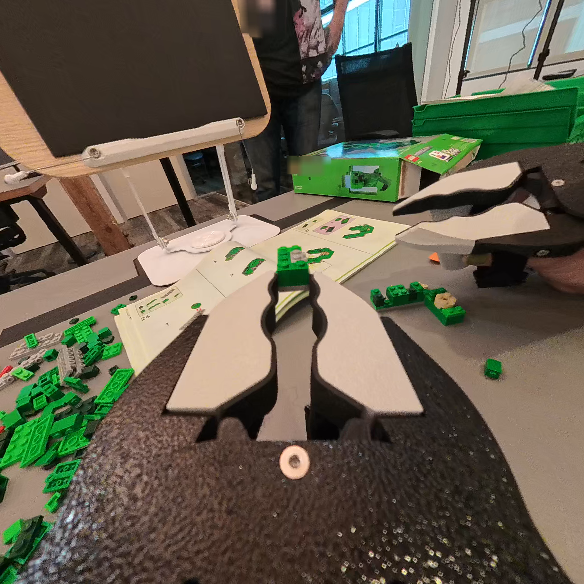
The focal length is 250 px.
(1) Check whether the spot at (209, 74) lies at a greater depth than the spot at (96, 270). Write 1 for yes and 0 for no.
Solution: 0
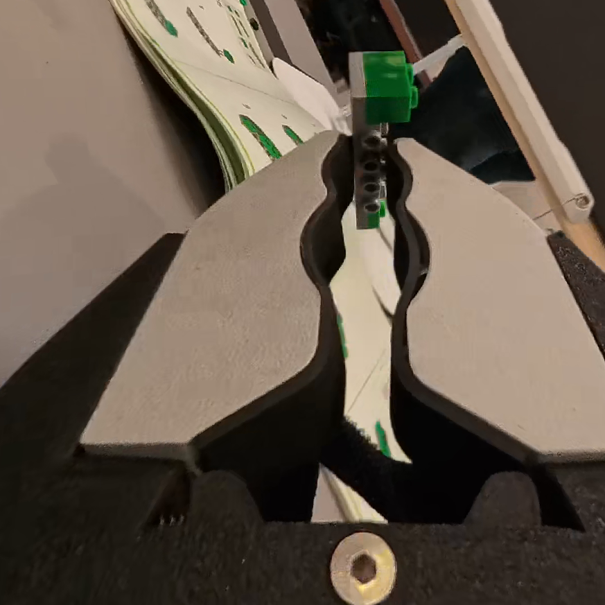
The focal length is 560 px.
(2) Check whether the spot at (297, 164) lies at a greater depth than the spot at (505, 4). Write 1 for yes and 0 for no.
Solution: 0
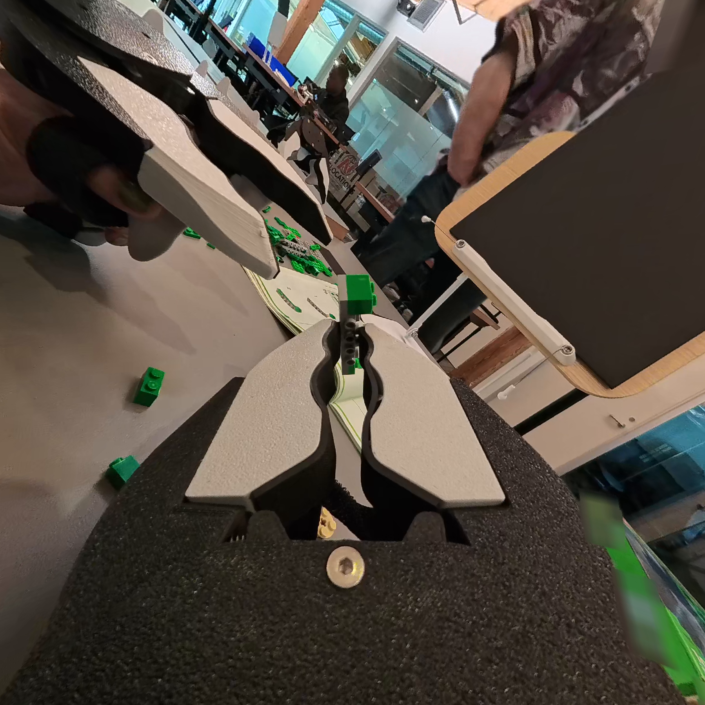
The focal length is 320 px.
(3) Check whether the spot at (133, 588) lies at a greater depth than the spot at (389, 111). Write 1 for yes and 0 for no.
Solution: 0
